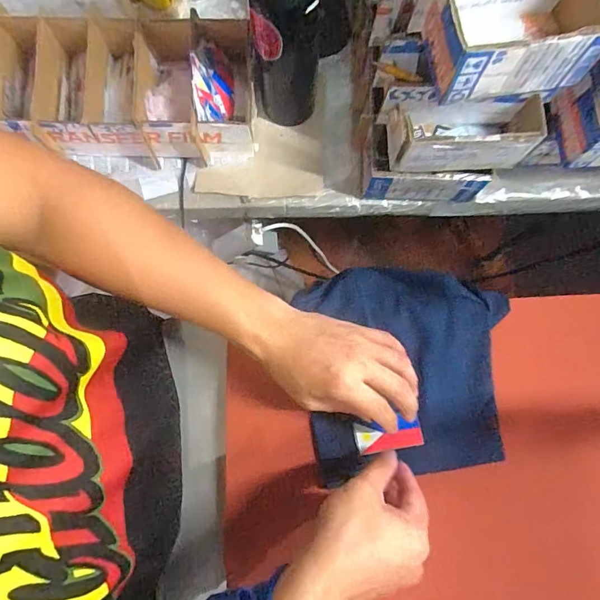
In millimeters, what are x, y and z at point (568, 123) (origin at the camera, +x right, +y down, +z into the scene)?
(326, -214, 510)

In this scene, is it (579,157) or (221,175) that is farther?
(221,175)

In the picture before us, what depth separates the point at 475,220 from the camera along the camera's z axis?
85.2 cm

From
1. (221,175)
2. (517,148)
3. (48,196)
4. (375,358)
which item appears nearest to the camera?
(48,196)

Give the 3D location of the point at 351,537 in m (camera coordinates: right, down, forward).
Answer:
(0.037, 0.170, 0.302)

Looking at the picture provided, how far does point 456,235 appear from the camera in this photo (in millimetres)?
869

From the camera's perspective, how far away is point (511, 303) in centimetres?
44.0

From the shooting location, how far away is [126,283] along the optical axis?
336 mm

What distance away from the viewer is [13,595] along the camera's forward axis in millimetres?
180

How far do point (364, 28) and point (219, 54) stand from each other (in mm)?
203

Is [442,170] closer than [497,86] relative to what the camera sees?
No

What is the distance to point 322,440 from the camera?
1.356ft

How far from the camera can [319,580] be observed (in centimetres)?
28.6

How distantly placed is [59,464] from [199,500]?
0.715 ft

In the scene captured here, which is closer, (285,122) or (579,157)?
(579,157)

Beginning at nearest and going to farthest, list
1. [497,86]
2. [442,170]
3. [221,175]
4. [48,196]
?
[48,196], [497,86], [442,170], [221,175]

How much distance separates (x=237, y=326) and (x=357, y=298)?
0.158 meters

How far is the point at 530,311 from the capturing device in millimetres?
438

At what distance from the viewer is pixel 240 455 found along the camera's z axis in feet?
1.364

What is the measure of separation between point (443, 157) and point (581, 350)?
0.255m

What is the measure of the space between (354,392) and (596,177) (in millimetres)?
517

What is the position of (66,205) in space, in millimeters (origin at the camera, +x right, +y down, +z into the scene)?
(-165, -66, 296)

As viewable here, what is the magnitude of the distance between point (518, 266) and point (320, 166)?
1.618 feet
